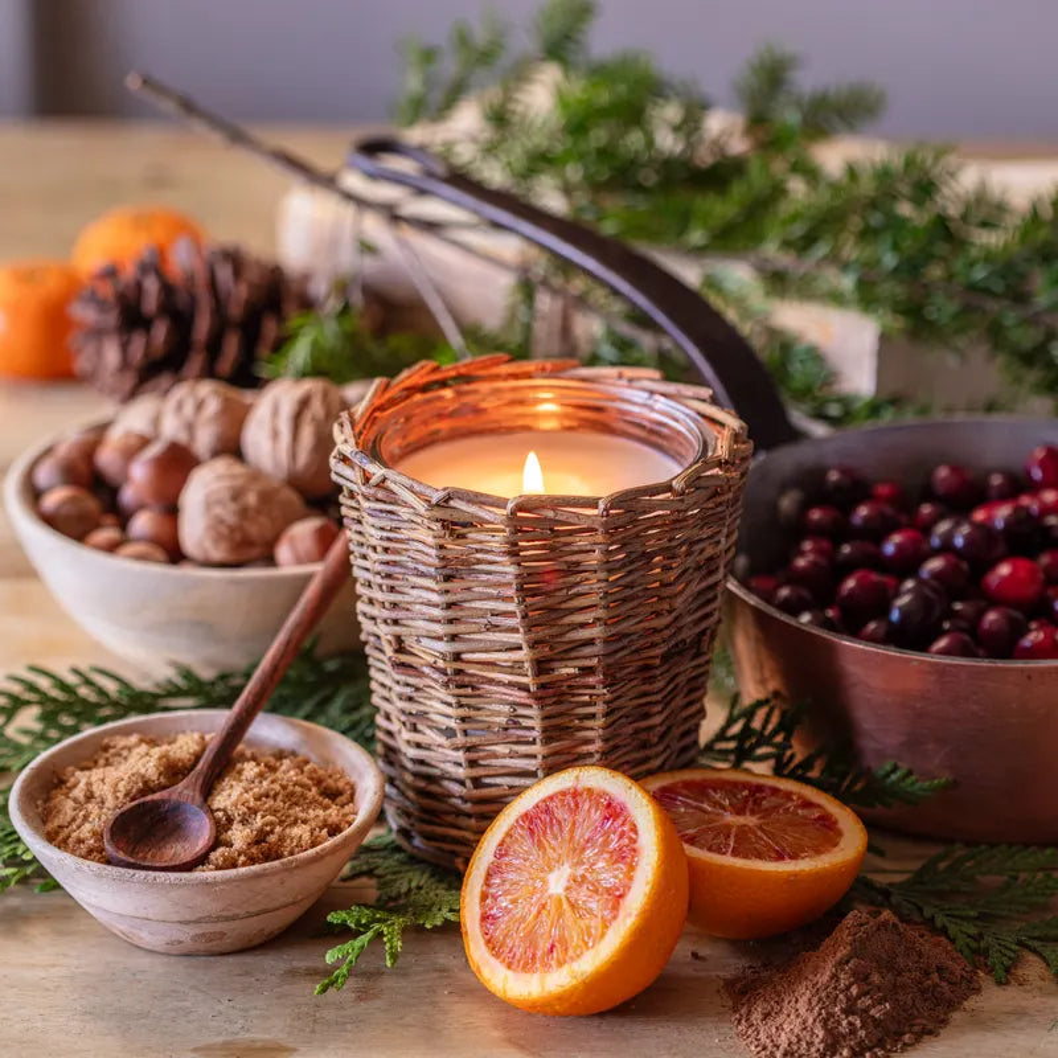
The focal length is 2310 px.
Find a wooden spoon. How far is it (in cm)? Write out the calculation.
Pixel: (185, 803)
Edge pixels: (138, 866), (347, 546)
Size in the image = √((347 - 138)² + (866 - 546)²) = 382 px
True size ≈ 11.1 cm
Distance = focal length · true size / size in the image = 2310 · 11.1 / 382 = 67.1 cm
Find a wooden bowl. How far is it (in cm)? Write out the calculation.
Pixel: (201, 892)
Edge pixels: (42, 862), (368, 831)
Size in the image = √((368 - 42)² + (862 - 831)²) = 327 px
True size ≈ 9.3 cm
Distance = focal length · true size / size in the image = 2310 · 9.3 / 327 = 65.7 cm
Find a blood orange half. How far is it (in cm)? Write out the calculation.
Pixel: (575, 894)
Edge pixels: (523, 1008), (628, 780)
Size in the image = √((628 - 523)² + (1008 - 780)²) = 251 px
True size ≈ 6.9 cm
Distance = focal length · true size / size in the image = 2310 · 6.9 / 251 = 63.5 cm
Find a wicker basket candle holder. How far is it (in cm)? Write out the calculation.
Pixel: (534, 578)
Edge pixels: (455, 864), (586, 368)
Size in the image = √((586 - 455)² + (864 - 368)²) = 513 px
True size ≈ 15.1 cm
Distance = focal length · true size / size in the image = 2310 · 15.1 / 513 = 68.0 cm
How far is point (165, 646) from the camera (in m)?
0.820
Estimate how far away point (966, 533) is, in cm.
77.6
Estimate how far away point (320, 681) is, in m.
0.817
